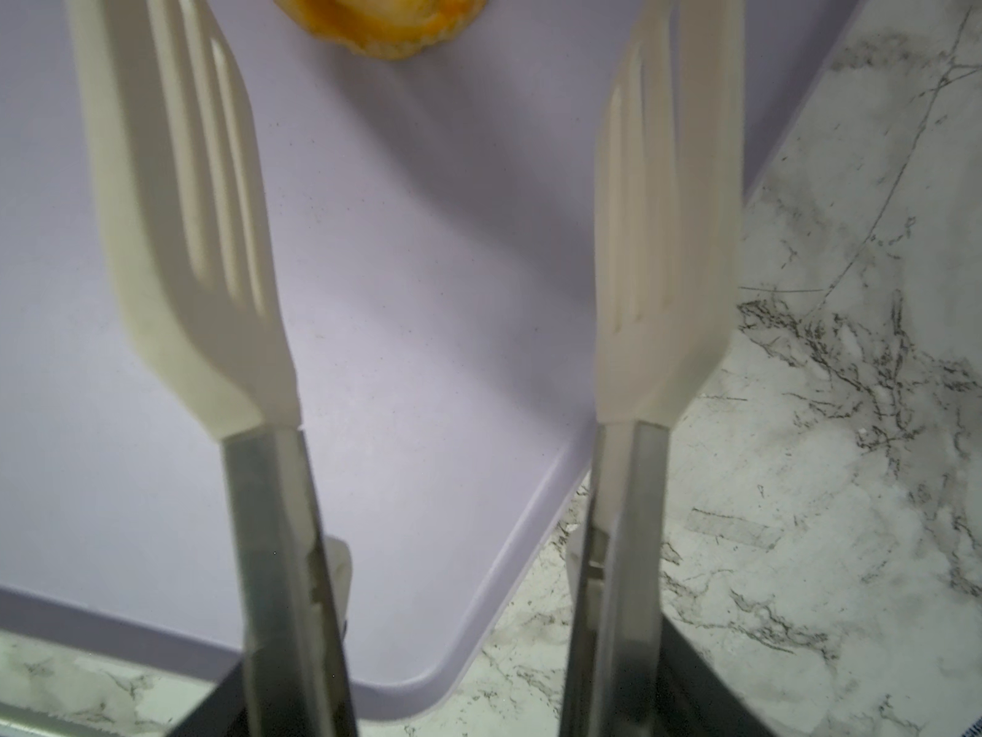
how to center the jaws on the golden pastry? left or right, up or down, how much
Answer in cm. Reply in plain English. Answer: 2.1 cm left and 11.0 cm up, roughly.
Does the tray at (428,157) appear on the left or right relative to the tool tip? Reply in plain English. Answer: Left, judging by the image.
Please tell me how far I should go up or down in the gripper's frame to center on the tray. Answer in cm. Reply in plain English. Answer: I'd say 8.0 cm up.
